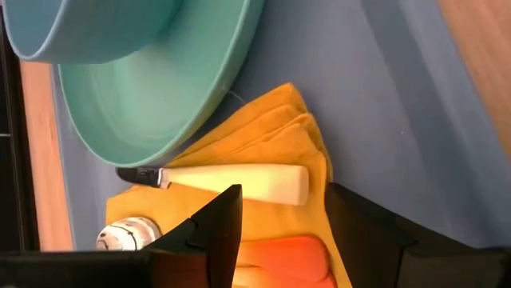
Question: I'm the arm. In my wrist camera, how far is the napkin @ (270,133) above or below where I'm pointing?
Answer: up: 17 mm

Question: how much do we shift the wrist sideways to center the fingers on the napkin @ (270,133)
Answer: left: 4 mm

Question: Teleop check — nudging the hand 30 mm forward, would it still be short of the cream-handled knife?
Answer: no

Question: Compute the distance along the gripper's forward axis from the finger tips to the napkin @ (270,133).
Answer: approx. 30 mm

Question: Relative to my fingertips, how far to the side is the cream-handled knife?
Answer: left: 2 mm

